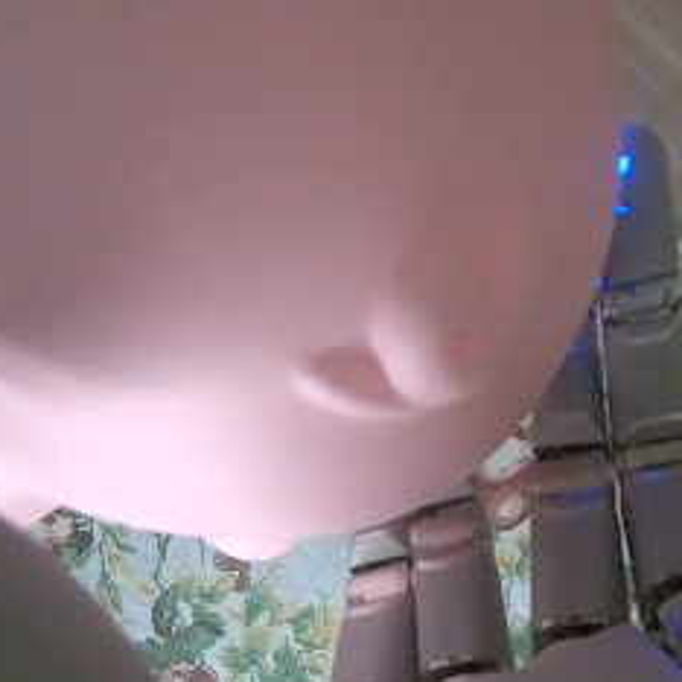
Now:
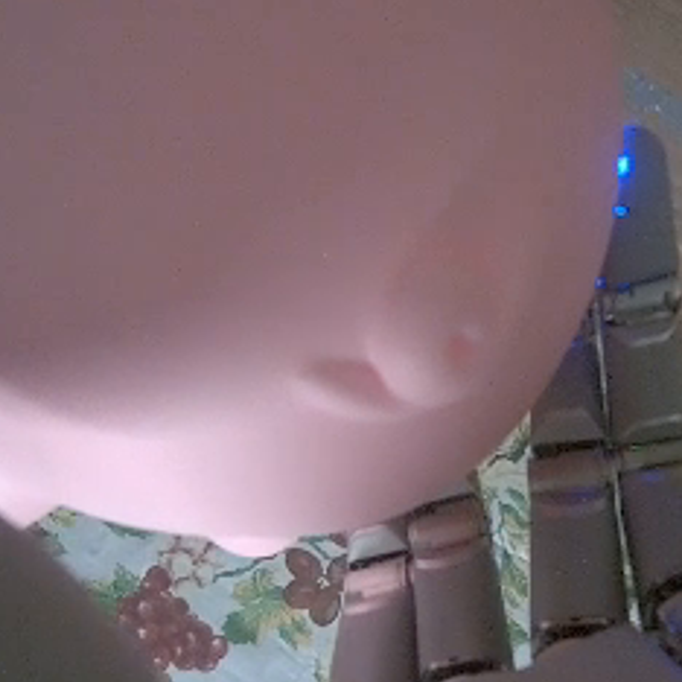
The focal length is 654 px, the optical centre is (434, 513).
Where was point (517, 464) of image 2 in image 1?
hidden
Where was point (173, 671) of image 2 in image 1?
hidden
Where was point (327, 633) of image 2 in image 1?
hidden
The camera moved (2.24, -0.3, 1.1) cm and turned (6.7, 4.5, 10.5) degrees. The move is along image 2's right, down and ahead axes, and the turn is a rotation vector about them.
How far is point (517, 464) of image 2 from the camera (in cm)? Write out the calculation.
Same point in image 1: hidden, so can't triangulate
Depth ≈ 52.8 cm
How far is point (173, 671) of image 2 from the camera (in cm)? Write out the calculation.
Same point in image 1: hidden, so can't triangulate
Depth ≈ 52.6 cm
